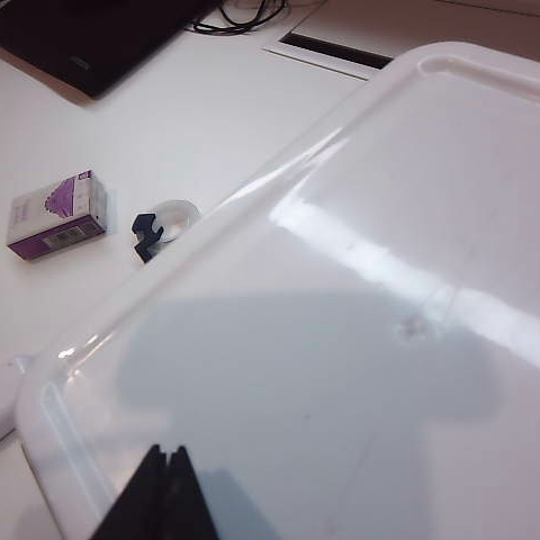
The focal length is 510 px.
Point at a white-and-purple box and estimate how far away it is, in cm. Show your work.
Pixel: (62, 214)
Endpoints: (8, 233), (106, 198)
Size in pixels = √((106 − 8)² + (233 − 198)²) = 104 px
Physical size ≈ 8.1 cm
Distance = focal length × physical size ÷ size in pixels = 510 × 8.1 ÷ 104 = 39.7 cm
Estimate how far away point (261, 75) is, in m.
0.46
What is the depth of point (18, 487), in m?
0.30
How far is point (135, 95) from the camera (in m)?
0.52
